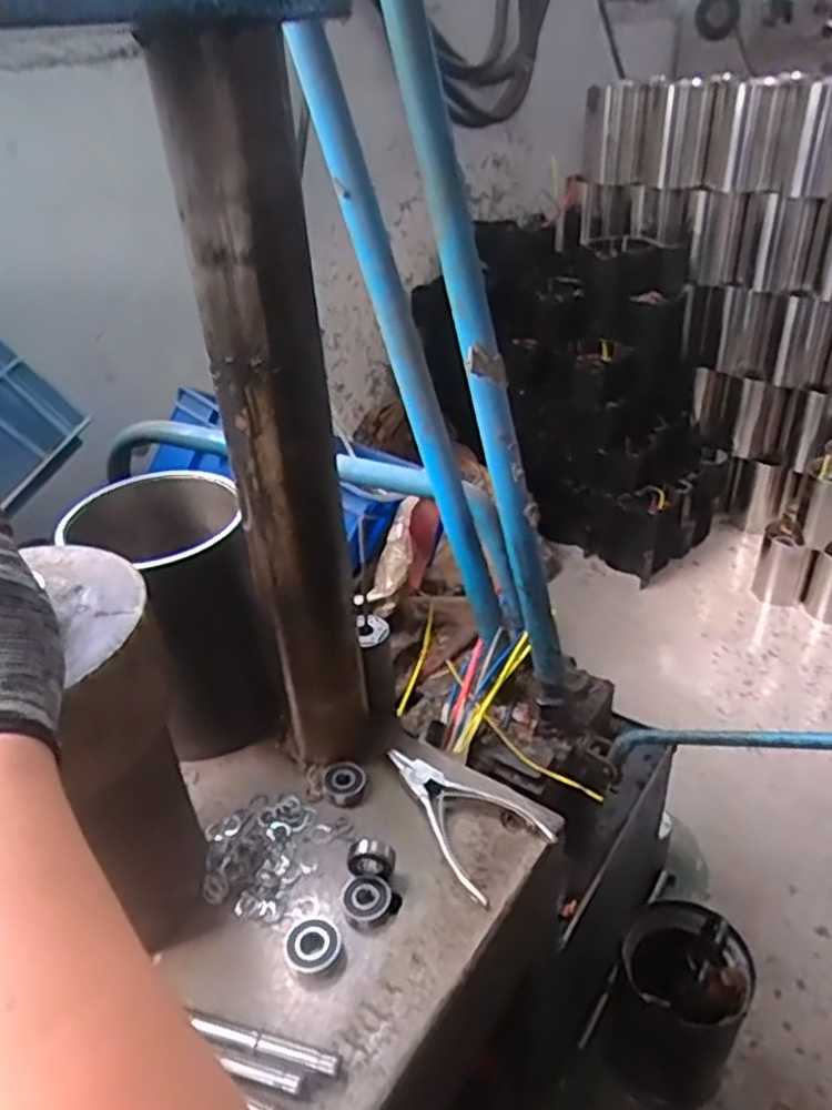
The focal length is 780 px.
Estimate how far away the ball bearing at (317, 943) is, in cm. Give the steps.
Edge pixels: (283, 946), (344, 947)
True span across the view ≈ 3.7 cm
Span in the image = √((344 - 283)² + (947 - 946)²) = 61 px
Distance = focal length · true span / span in the image = 780 · 3.7 / 61 = 47.3 cm
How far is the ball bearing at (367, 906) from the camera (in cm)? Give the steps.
Edge pixels: (341, 903), (394, 903)
True span across the view ≈ 3.3 cm
Span in the image = 394 - 341 = 53 px
Distance = focal length · true span / span in the image = 780 · 3.3 / 53 = 48.6 cm
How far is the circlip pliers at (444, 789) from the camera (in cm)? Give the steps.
Edge pixels: (388, 752), (557, 843)
True span across the view ≈ 13.4 cm
Span in the image = √((557 - 388)² + (843 - 752)²) = 192 px
Distance = focal length · true span / span in the image = 780 · 13.4 / 192 = 54.4 cm
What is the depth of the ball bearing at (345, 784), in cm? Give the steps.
Edge pixels: (345, 761), (345, 808)
True span across the view ≈ 3.5 cm
Span in the image = 808 - 761 = 47 px
Distance = focal length · true span / span in the image = 780 · 3.5 / 47 = 58.1 cm
